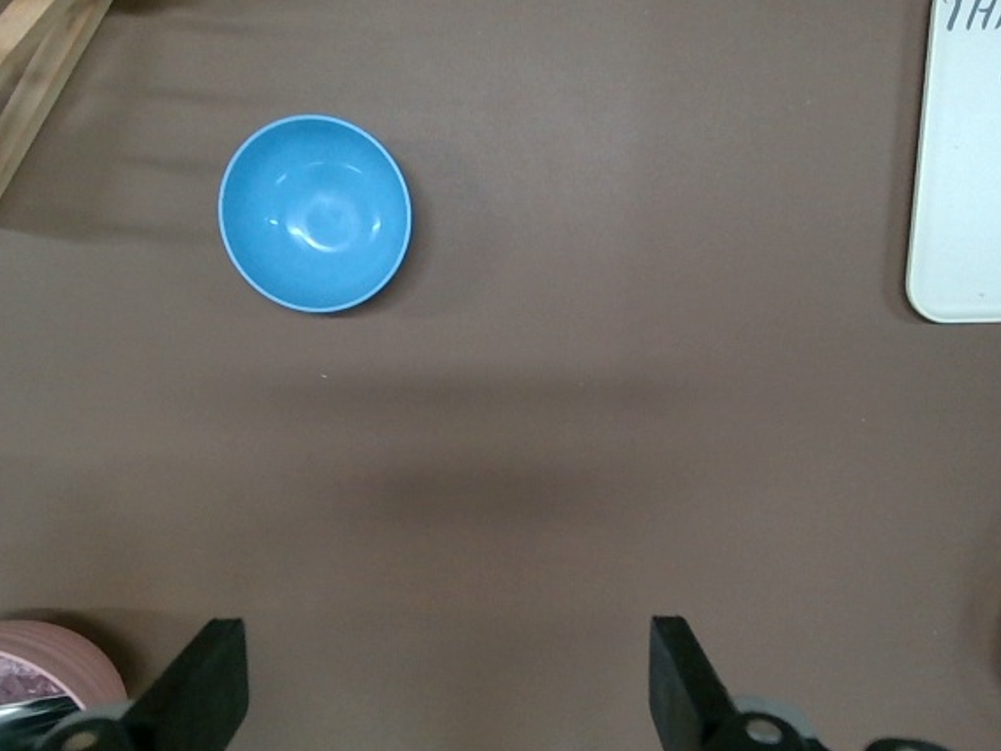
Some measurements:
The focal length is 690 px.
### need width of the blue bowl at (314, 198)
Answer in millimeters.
134 millimeters

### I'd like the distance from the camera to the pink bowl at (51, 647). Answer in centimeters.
53.9 centimeters

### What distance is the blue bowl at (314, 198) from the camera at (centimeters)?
51.3 centimeters

